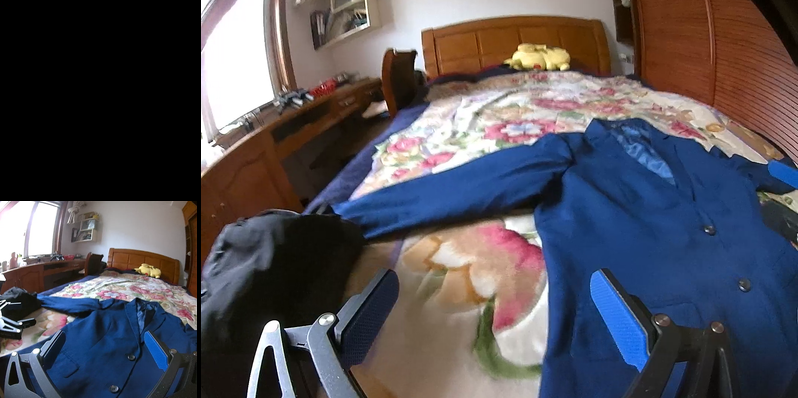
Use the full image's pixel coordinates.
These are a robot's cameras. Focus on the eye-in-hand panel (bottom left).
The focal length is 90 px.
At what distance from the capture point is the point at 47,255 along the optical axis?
1.35m

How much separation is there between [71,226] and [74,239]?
346 mm

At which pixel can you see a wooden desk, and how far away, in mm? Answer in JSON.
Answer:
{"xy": [45, 271], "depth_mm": 1073}

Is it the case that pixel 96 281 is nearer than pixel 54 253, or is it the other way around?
pixel 96 281

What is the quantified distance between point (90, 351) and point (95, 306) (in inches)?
8.21

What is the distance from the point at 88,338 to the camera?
259mm

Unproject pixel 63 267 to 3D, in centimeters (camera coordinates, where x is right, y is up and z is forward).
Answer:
(-57.6, 51.5, 138.1)

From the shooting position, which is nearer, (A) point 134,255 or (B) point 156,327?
(B) point 156,327

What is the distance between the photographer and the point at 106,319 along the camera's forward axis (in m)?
0.35

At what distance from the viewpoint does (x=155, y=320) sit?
1.120ft

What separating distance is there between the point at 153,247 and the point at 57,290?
1782 millimetres

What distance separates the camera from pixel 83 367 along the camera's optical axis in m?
0.17

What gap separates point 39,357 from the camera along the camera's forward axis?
5.8 centimetres

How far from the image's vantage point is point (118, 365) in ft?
0.58

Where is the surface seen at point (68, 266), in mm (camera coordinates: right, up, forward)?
(-521, 575, 1491)

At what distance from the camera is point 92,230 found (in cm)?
155.7

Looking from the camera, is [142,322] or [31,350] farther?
[142,322]

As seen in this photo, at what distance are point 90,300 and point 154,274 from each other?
4.259 feet

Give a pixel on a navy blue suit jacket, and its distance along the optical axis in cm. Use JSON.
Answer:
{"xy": [105, 334], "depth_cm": 28.0}
